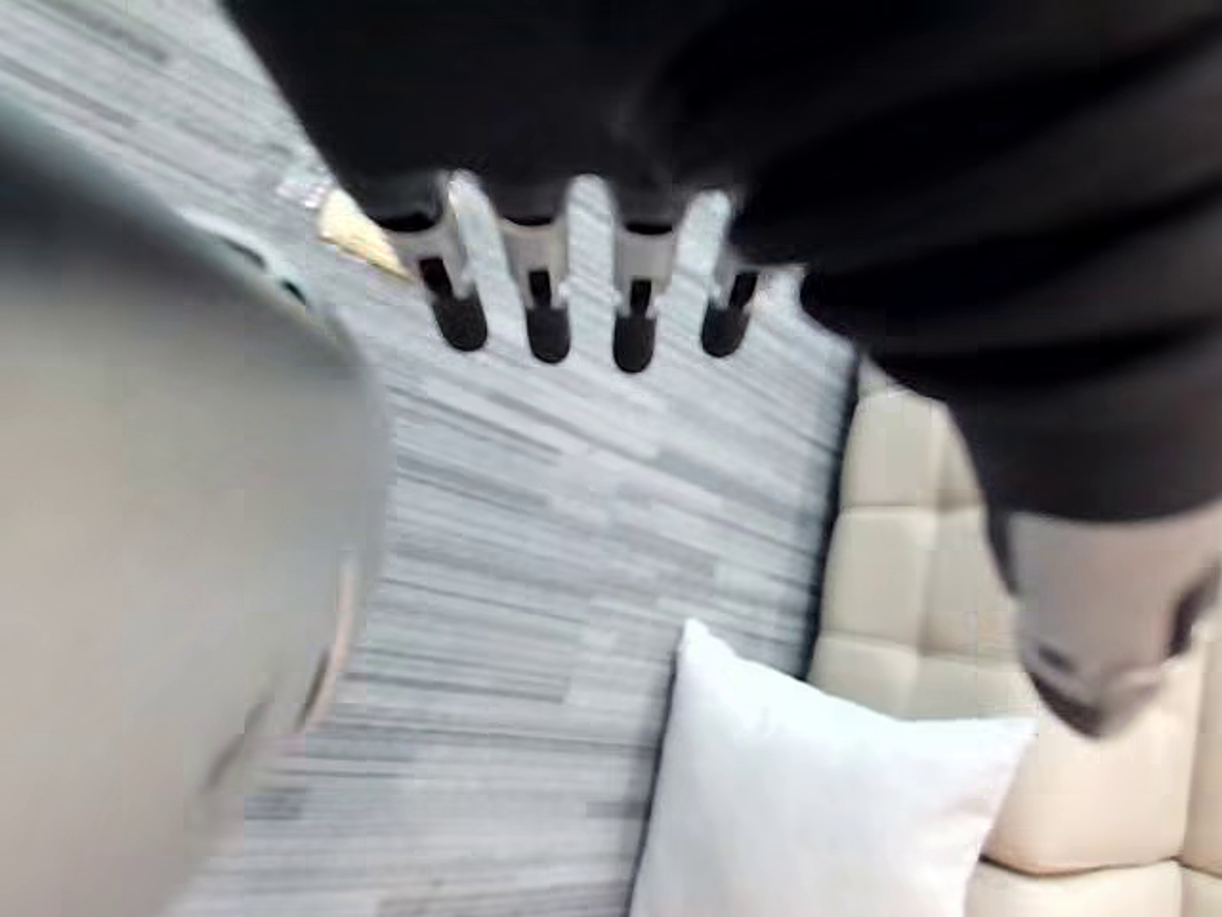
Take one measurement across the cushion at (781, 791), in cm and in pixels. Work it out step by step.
True span: about 33.7 cm
Endpoints: (661, 769), (988, 829)
Span in the image = sqrt((988 - 661)^2 + (829 - 769)^2) = 332 px
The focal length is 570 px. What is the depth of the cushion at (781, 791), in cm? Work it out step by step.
Depth = focal length * true span / span in the image = 570 * 33.7 / 332 = 57.9 cm
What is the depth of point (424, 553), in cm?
56.3
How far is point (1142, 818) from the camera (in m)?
0.583
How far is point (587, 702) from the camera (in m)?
0.655
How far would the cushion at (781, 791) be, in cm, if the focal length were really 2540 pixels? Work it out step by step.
Depth = focal length * true span / span in the image = 2540 * 33.7 / 332 = 257.8 cm
